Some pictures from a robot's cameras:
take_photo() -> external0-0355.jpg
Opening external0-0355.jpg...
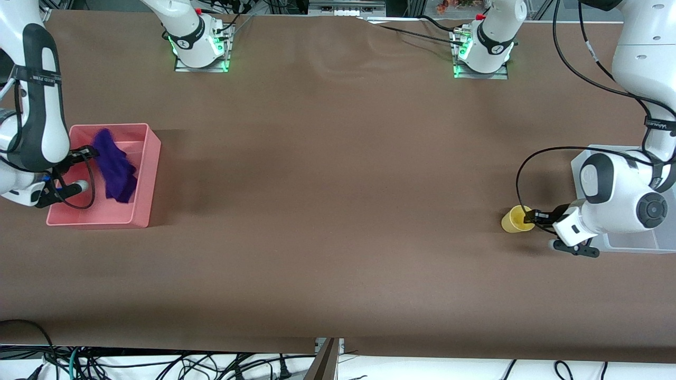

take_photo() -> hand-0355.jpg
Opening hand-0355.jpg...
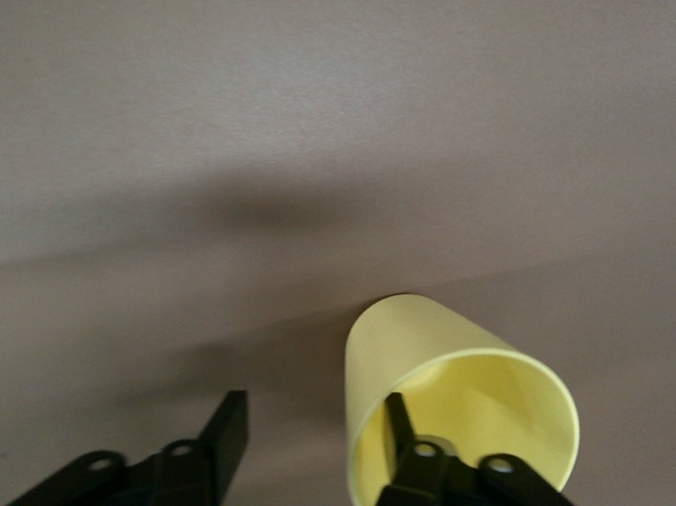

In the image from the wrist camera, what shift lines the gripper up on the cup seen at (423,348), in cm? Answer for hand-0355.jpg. 3.8 right / 3.4 up
